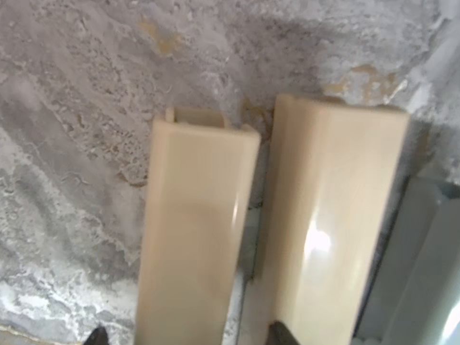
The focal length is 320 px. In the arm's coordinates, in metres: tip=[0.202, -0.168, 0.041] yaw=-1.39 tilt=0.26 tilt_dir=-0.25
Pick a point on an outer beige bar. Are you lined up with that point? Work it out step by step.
Outer beige bar: pixel (192, 239)
Spot straight below the gripper: (190, 335)
Error right in the image ~ 0.000 m
Error up in the image ~ 0.032 m
Image right, in the arm's axes = (cos(yaw), sin(yaw)) = (cos(-1.39), sin(-1.39)) = (0.180, -0.984)
Image up, in the arm's axes = (-sin(yaw), cos(yaw)) = (0.984, 0.180)
Move = error right * image right + error up * image up = 0.000 * (0.180, -0.984) + 0.032 * (0.984, 0.180) = (0.031, 0.006) m
New position = tip + move = (0.202, -0.168) + (0.031, 0.006) = (0.233, -0.162) m
Length of the move = sqrt(0.031**2 + 0.006**2) = 0.032 m
Lined up (within 0.02 m)? 0.032 >= 0.02, so no
